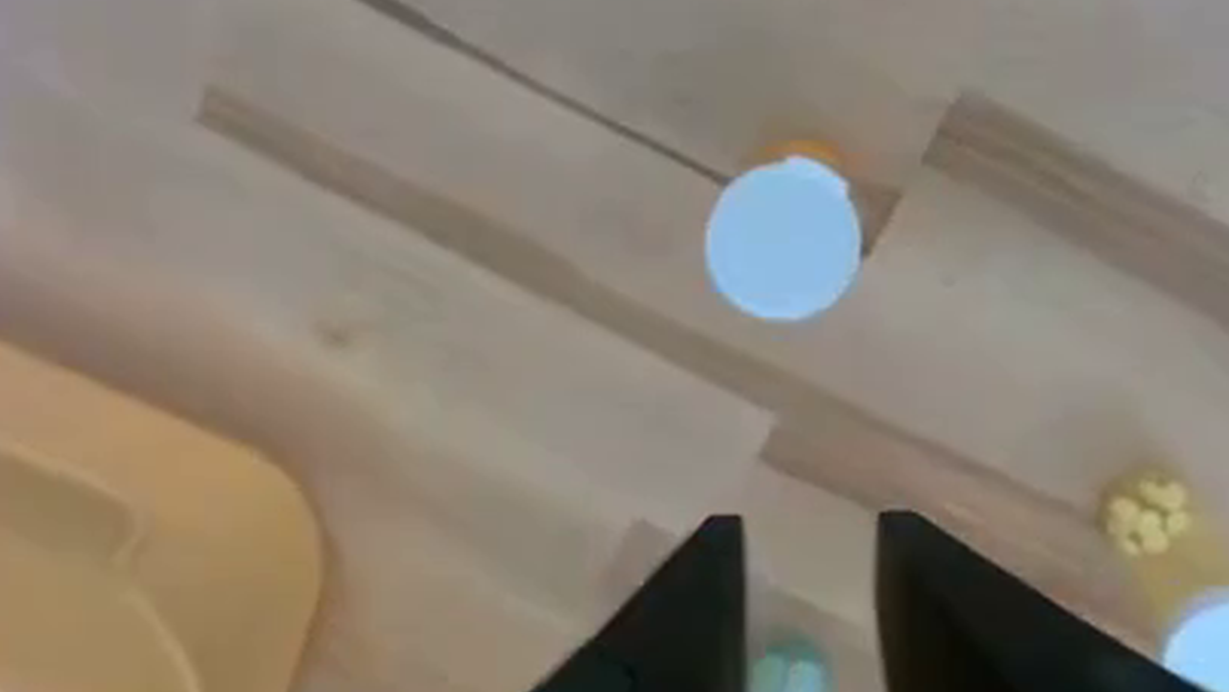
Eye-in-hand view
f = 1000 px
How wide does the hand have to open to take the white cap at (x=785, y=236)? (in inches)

Around 1.0in.

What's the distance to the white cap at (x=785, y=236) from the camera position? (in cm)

Around 16.9cm.

